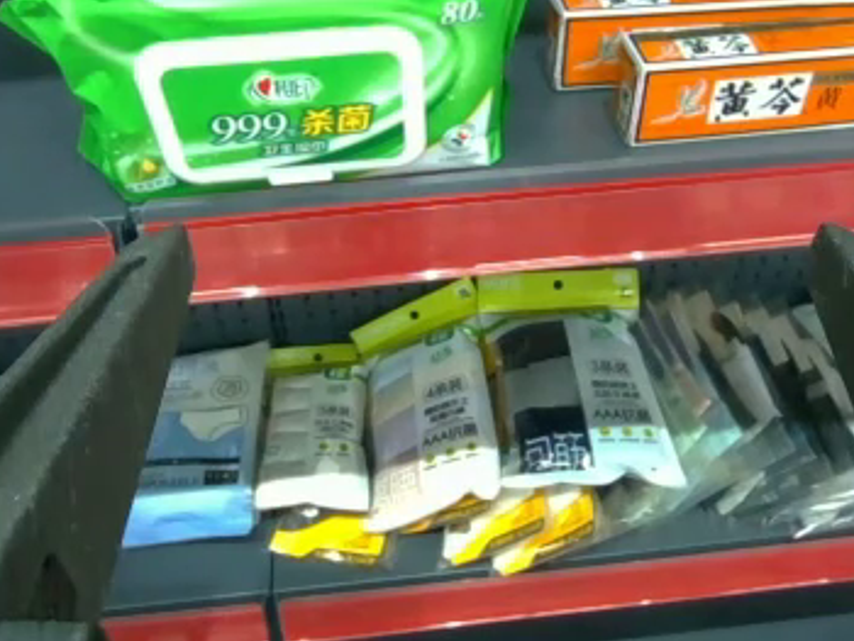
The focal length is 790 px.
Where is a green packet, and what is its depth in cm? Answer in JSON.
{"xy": [281, 57], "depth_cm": 31.6}
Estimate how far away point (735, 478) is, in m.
0.77
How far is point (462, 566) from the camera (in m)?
0.71
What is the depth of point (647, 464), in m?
0.68
